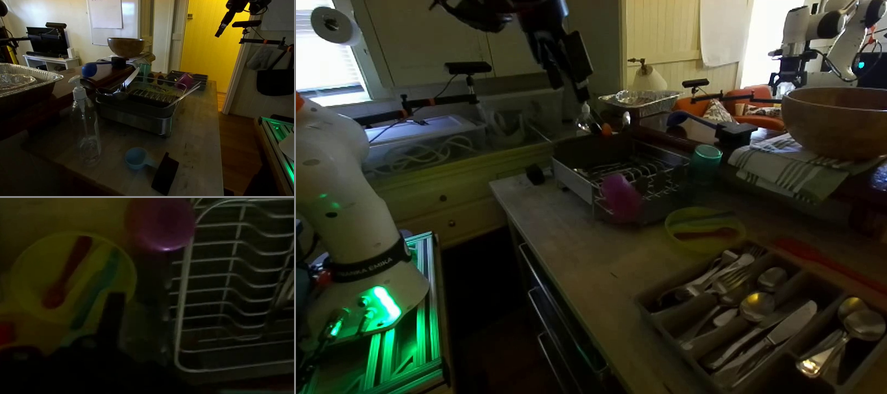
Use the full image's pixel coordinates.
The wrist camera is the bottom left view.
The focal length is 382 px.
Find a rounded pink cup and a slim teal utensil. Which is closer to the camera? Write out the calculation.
Rounded pink cup: at (160, 221), depth ≈ 38.8 cm
Slim teal utensil: at (99, 286), depth ≈ 59.6 cm
Comparison: 38.8 < 59.6
Answer: rounded pink cup
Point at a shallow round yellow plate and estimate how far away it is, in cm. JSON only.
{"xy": [24, 280], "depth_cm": 57.3}
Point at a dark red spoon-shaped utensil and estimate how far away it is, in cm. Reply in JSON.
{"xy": [61, 282], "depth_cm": 58.5}
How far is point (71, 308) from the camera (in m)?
0.619
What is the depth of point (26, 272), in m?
0.565
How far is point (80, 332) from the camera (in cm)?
64.4
